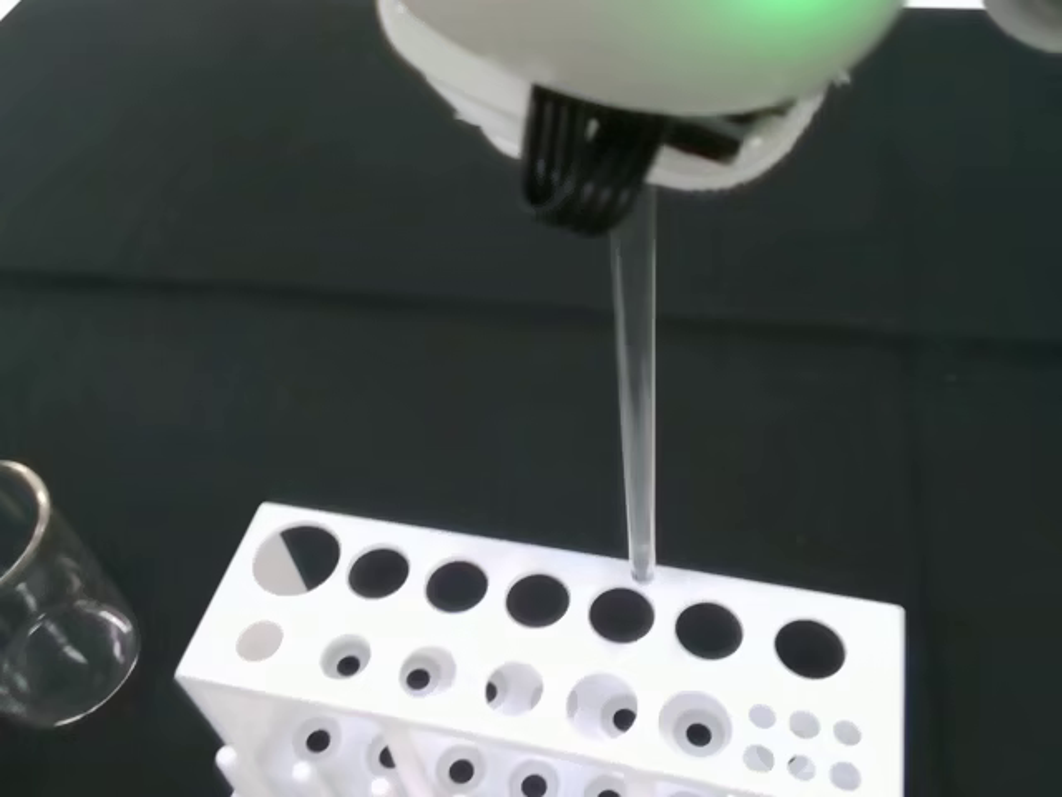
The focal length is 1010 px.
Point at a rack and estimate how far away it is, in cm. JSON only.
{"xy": [548, 671], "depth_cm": 32.6}
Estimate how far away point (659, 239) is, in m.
0.598
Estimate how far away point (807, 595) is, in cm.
33.6
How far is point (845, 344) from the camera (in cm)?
53.2
